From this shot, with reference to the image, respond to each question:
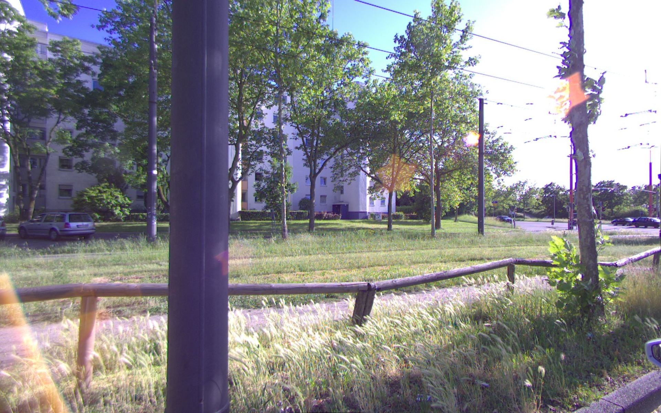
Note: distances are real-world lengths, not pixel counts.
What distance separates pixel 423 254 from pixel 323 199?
4301cm

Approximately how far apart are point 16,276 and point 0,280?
32 cm

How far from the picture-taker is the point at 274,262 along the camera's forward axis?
845 cm

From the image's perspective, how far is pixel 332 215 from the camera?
4798 centimetres

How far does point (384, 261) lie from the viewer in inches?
367

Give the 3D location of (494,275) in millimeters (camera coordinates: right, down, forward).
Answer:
(3628, 1431, 7591)

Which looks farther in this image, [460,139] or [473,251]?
[460,139]

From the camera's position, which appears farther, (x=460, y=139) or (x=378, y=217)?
(x=378, y=217)

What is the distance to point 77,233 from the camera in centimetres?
1874

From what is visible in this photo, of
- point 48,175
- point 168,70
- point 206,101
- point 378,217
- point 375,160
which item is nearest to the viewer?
point 168,70

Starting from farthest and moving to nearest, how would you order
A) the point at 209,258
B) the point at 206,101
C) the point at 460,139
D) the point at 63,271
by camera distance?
1. the point at 460,139
2. the point at 209,258
3. the point at 63,271
4. the point at 206,101

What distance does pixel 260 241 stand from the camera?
14.3 metres

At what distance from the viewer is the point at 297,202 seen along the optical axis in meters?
50.5

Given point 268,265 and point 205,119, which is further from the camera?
point 268,265

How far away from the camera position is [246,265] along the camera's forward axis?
805 cm

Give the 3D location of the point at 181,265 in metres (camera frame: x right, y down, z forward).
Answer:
(-3.50, 1.25, 7.86)

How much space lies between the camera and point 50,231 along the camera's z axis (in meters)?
17.5

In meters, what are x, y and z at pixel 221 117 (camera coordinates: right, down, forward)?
(-0.66, -0.52, 2.01)

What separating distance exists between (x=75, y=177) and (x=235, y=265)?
122 feet

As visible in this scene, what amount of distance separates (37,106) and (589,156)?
32.9 metres

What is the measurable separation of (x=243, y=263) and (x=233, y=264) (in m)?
0.30

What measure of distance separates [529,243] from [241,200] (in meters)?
36.8

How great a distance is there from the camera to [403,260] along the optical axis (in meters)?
9.59
